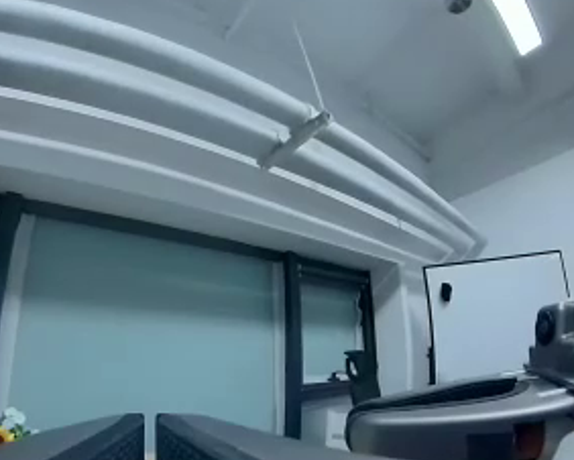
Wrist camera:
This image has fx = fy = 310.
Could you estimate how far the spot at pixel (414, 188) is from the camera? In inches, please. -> 70.6 in, roughly.
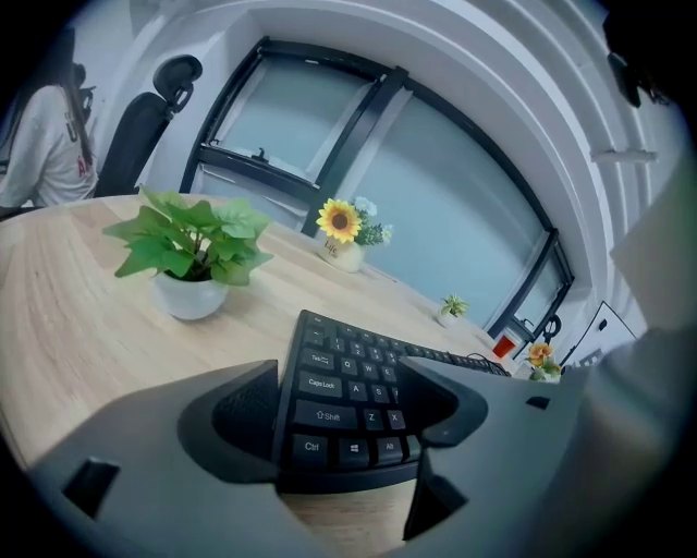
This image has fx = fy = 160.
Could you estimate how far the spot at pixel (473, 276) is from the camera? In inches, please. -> 39.2 in, roughly.
